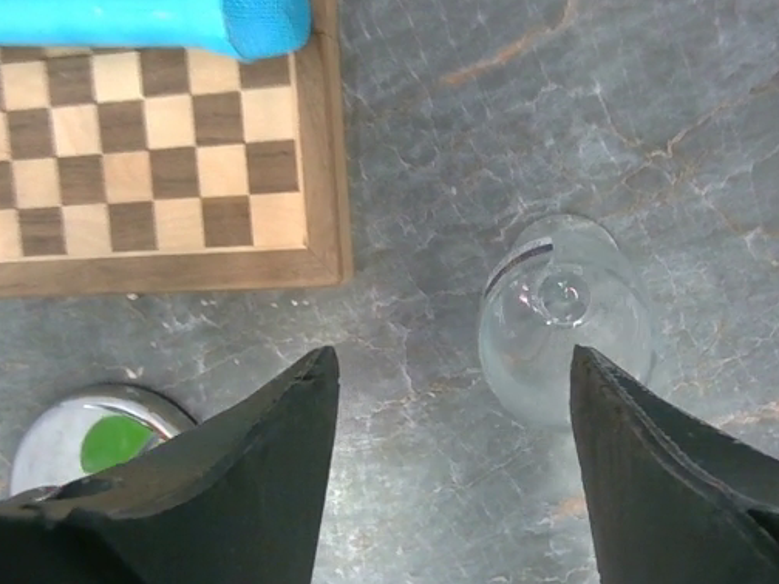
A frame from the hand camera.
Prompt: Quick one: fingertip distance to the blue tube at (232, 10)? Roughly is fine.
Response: 26cm away.

